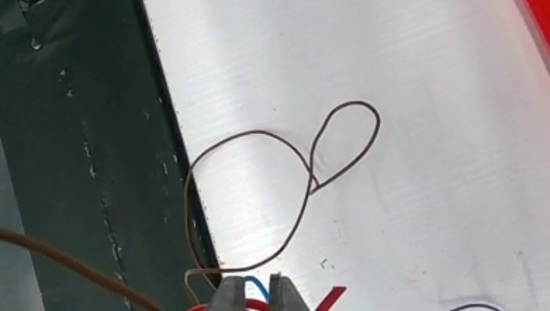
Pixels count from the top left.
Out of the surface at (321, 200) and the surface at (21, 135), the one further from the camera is the surface at (21, 135).
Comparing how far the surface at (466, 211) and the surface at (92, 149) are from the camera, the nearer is the surface at (466, 211).
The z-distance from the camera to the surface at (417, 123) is 0.356 m.
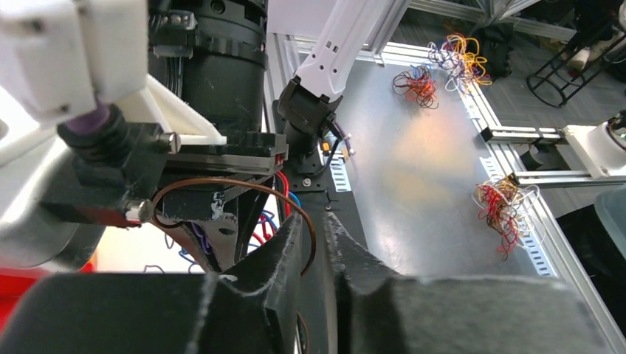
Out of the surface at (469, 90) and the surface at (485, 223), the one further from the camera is the surface at (469, 90).
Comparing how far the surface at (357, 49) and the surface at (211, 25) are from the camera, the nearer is the surface at (211, 25).
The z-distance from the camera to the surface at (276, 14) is 0.684 m.
